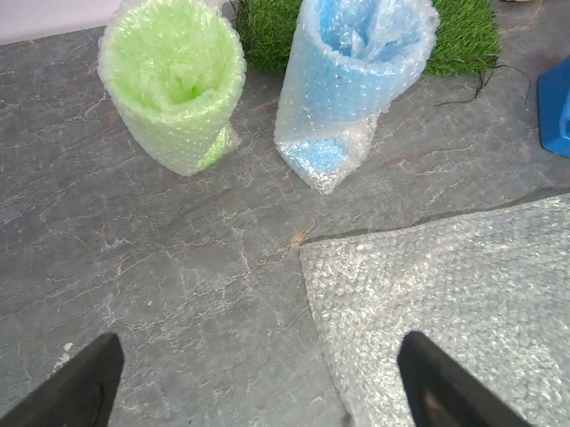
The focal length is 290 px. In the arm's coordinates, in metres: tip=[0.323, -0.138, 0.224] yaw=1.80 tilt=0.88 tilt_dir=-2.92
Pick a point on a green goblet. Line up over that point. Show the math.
Green goblet: pixel (172, 83)
Where the gripper would land: (253, 330)
Offset right in the image ≈ -0.061 m
Offset up in the image ≈ 0.164 m
Image right, in the arm's axes = (cos(yaw), sin(yaw)) = (cos(1.80), sin(1.80)) = (-0.227, 0.974)
Image up, in the arm's axes = (-sin(yaw), cos(yaw)) = (-0.974, -0.227)
Move = offset right × image right + offset up × image up = -0.061 × (-0.227, 0.974) + 0.164 × (-0.974, -0.227) = (-0.146, -0.097) m
Goal = tip + move = (0.323, -0.138) + (-0.146, -0.097) = (0.177, -0.235) m
Distance to move = √((-0.146)² + (-0.097)²) = 0.175 m
Lined up to begin with (within 0.02 m)? 0.175 ≥ 0.02, so no
